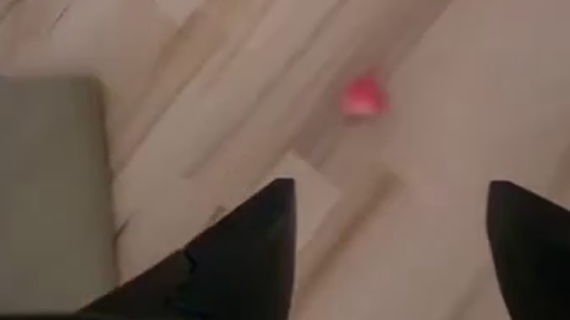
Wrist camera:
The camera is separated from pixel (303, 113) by 32.8 cm.
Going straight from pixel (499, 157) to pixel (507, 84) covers 4.4 cm.
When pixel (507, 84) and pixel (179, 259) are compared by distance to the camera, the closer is pixel (179, 259).
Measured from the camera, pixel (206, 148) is 33.5 cm away.
